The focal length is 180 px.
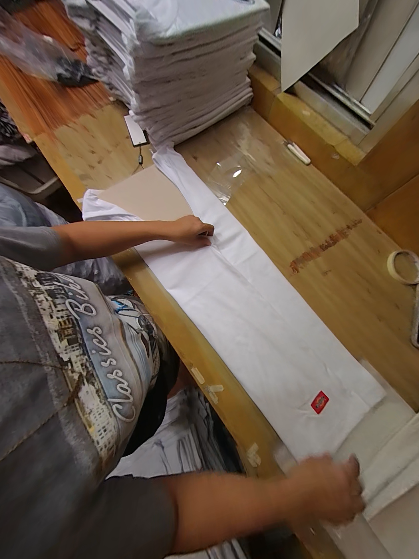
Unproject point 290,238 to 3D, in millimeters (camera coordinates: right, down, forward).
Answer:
(209, -107, 468)

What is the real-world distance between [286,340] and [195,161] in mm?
550

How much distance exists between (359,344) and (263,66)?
2.496ft

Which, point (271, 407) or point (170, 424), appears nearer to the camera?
point (271, 407)

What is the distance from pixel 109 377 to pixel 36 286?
0.129 meters

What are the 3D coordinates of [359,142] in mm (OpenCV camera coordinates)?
(382, -349, 459)

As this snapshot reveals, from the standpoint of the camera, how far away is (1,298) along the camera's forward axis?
0.165 meters

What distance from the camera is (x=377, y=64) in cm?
37.3

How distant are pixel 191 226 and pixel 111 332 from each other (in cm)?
26.0

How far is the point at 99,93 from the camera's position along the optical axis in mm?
587

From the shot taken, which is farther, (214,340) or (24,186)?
(24,186)

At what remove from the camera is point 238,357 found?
39.3 cm

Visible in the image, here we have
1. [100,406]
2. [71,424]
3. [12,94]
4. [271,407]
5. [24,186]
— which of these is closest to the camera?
[71,424]

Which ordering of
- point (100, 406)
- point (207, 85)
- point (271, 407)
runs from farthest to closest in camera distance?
point (207, 85)
point (271, 407)
point (100, 406)

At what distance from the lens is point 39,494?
131 mm

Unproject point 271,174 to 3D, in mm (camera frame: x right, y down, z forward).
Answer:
(181, -303, 522)

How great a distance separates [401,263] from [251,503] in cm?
58.6

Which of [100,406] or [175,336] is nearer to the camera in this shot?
[100,406]

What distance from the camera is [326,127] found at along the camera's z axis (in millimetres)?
476

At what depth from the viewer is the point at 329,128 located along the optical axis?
0.474 meters

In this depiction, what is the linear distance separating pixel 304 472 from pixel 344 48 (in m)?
0.817

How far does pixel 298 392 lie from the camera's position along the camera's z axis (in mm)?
370

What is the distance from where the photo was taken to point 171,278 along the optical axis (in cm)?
42.8
